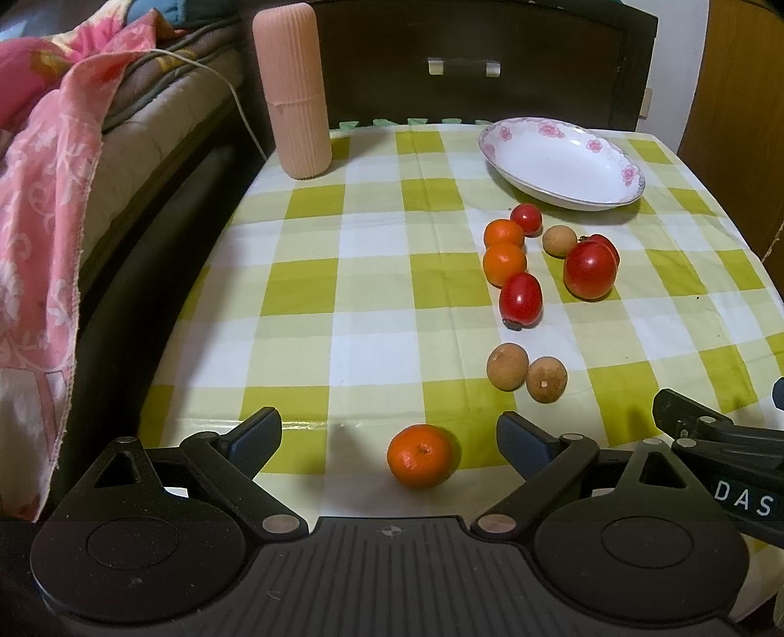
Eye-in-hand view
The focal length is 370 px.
Question: Tell me if the mandarin at (420, 456) would slide into a 20mm opening without touching the sides.
Answer: No

Question: Between the mandarin at (420, 456) and the pink case at (297, 93), which is at greater depth?
Answer: The pink case

Question: I'd like to know the distance between the pink case at (297, 93) and the mandarin at (420, 456). Roughly is fine.
Answer: 320mm

Question: At what distance from the camera does the small brown fruits at (507, 366) appear? Roughly is fine.
Answer: 206mm

